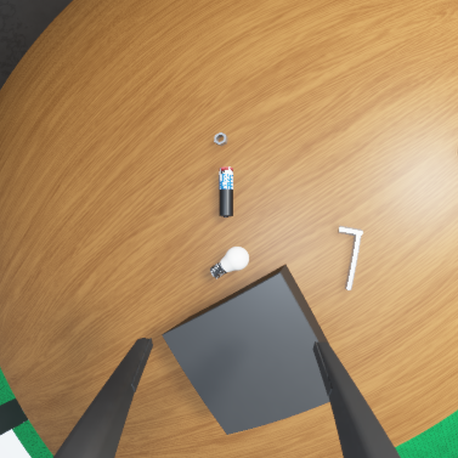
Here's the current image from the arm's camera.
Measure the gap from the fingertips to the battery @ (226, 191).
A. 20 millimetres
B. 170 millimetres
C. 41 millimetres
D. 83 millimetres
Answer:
B
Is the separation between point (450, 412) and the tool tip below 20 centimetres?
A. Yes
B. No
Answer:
B
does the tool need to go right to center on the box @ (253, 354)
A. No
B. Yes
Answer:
B
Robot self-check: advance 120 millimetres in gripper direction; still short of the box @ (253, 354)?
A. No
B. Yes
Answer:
A
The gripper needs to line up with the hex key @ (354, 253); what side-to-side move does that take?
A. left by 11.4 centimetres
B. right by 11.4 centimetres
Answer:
B
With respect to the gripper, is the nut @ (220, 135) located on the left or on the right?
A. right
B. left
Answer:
B
